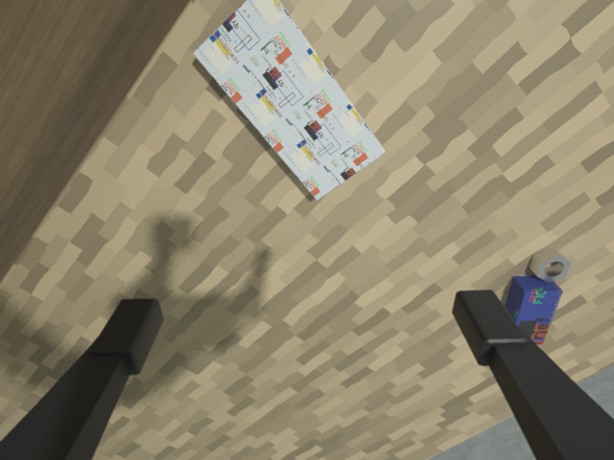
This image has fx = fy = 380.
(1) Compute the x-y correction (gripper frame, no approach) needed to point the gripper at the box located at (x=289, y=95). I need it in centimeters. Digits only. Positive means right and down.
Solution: -1, -1
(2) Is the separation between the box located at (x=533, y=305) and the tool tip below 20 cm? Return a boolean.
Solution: false
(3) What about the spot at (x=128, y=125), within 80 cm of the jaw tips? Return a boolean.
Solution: true
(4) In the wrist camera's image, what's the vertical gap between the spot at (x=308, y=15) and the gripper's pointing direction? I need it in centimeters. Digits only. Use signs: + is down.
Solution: -7
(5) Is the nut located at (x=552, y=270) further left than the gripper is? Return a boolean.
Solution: false
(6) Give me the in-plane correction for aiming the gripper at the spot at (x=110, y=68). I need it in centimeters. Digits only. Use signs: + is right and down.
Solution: -19, -3
